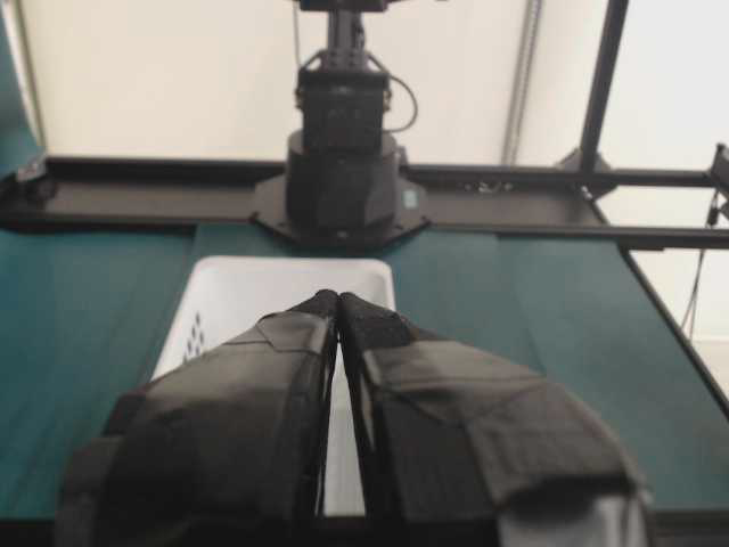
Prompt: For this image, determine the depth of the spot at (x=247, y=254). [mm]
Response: 717

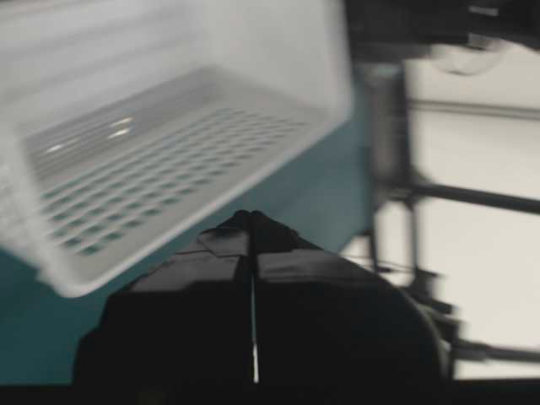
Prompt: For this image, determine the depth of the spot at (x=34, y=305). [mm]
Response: 352

